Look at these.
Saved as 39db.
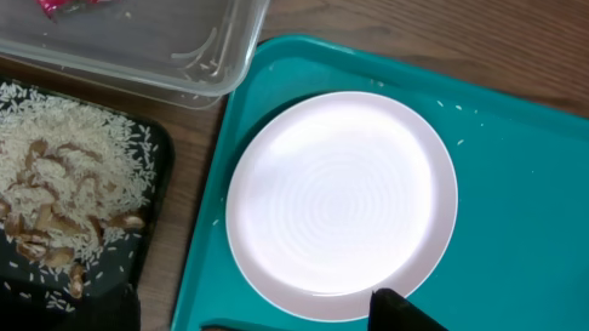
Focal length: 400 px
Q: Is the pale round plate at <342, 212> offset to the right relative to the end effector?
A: yes
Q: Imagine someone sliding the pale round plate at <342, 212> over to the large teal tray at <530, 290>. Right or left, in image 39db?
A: right
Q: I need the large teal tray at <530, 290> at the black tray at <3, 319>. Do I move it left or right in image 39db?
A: left
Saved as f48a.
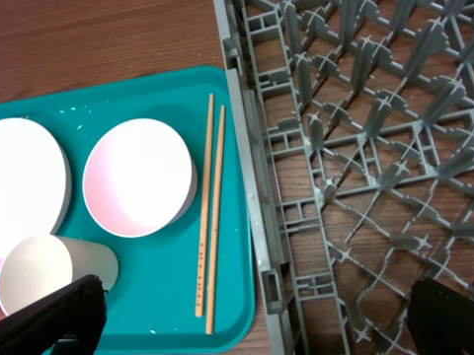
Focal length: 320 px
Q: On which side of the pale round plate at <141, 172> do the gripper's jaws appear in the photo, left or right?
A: right
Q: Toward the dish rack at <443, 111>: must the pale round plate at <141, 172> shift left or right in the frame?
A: right
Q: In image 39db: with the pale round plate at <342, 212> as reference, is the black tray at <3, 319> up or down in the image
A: down
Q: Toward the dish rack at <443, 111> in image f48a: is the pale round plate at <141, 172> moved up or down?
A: up
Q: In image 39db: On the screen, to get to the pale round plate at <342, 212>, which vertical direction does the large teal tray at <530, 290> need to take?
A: up
